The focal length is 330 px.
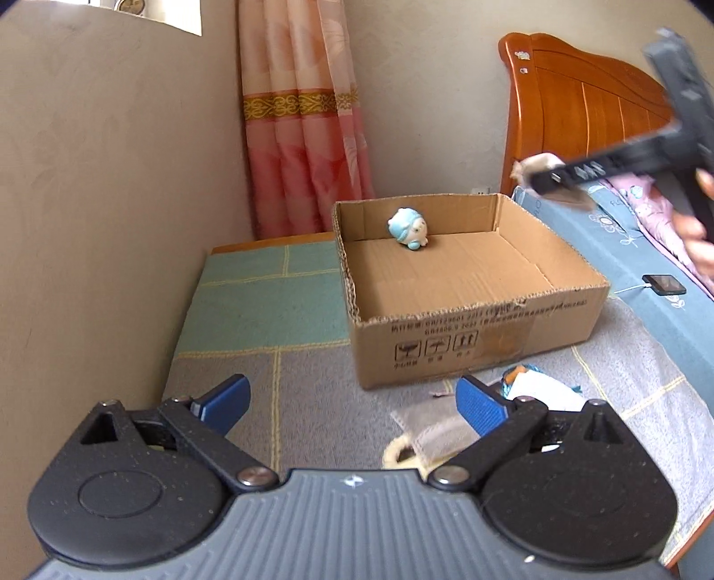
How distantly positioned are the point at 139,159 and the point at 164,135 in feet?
0.258

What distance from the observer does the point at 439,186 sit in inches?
49.74

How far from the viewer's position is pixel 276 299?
372 mm

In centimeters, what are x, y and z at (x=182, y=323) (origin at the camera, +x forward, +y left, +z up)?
(35.7, 20.1, -2.8)

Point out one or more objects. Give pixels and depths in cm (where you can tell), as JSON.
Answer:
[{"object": "white sheet", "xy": [547, 395]}, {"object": "cardboard box", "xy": [469, 312], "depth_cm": 23.1}, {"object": "desk", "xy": [263, 312], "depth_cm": 35.4}, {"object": "pale fabric pouch", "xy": [429, 431], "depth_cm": 21.0}, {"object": "cream ring", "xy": [397, 453]}, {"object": "blue-and-white soft toy", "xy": [408, 229], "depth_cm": 40.6}]

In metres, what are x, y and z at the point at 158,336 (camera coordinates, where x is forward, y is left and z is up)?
(0.297, 0.198, -0.037)

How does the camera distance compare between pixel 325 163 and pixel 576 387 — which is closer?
pixel 576 387

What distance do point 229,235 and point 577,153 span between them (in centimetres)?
128.9

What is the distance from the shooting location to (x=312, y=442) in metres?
0.235

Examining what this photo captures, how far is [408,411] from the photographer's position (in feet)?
0.796

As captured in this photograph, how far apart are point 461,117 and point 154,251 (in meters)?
1.203

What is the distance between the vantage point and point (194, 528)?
42mm

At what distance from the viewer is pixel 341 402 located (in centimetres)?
26.2

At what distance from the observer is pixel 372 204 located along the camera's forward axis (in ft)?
1.393

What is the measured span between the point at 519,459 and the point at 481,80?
1.369 meters

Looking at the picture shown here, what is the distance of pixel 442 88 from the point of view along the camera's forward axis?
102.3 centimetres

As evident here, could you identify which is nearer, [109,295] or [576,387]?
[109,295]

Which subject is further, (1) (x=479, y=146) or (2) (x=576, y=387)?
(1) (x=479, y=146)
